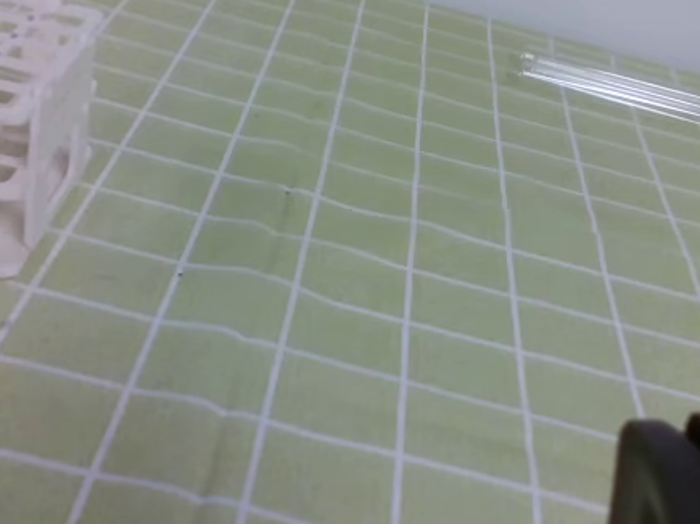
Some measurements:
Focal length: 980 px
[request] Which is farther away in this picture, point (205, 280) or the mat seen at (625, 90)?
[A] the mat seen at (625, 90)
[B] point (205, 280)
[reply] A
[request] Give the depth of point (499, 119) relative to the camera.
[A] 110.8 cm
[B] 61.8 cm
[C] 356.5 cm
[D] 198.8 cm
[reply] B
[request] i need the depth for point (147, 153)
[A] 24.7 cm
[B] 13.1 cm
[C] 88.6 cm
[D] 46.8 cm
[reply] D
[request] What distance is point (5, 339) from the camera at?
[A] 33.7 cm
[B] 51.3 cm
[reply] A
